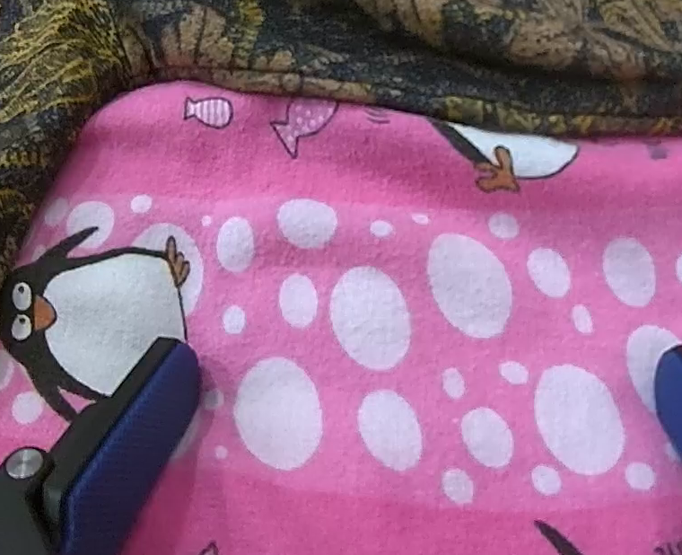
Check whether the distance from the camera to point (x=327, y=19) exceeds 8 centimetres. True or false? True
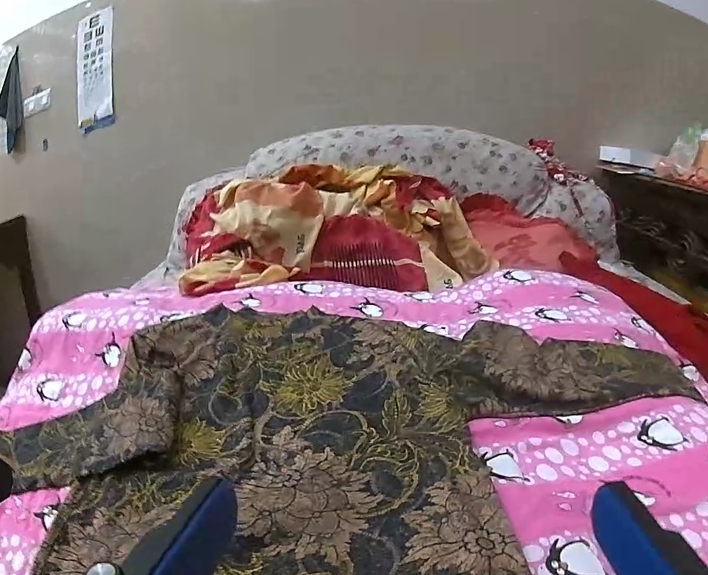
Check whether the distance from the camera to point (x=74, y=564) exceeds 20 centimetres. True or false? True
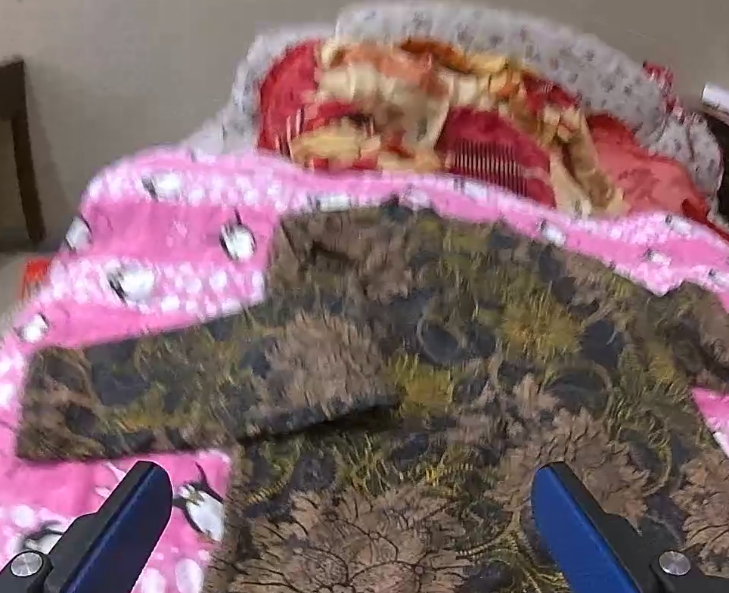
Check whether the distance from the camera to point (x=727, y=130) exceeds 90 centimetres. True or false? True
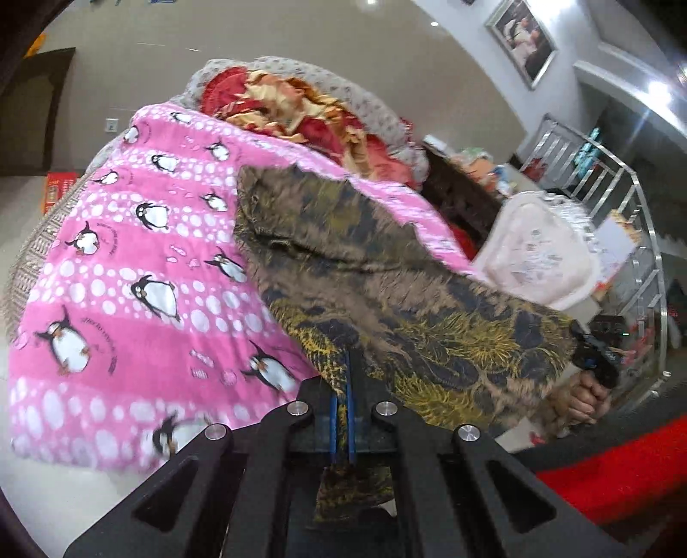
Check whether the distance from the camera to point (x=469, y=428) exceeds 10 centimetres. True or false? False
